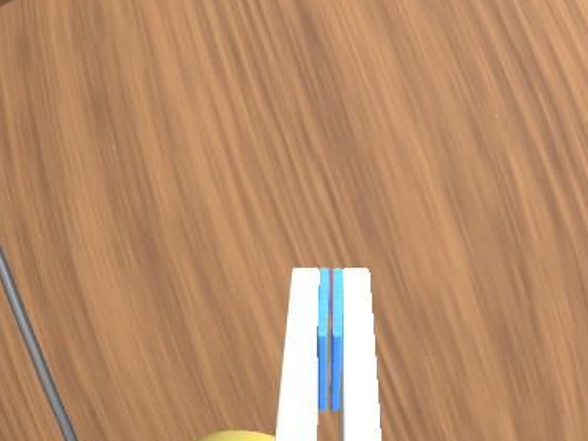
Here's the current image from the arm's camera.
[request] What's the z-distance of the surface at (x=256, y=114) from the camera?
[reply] Around 16.5 cm.
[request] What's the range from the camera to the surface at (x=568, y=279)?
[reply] Around 15.9 cm.
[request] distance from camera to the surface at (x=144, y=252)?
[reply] Around 16.7 cm.
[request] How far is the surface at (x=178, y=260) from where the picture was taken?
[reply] Around 16.6 cm.
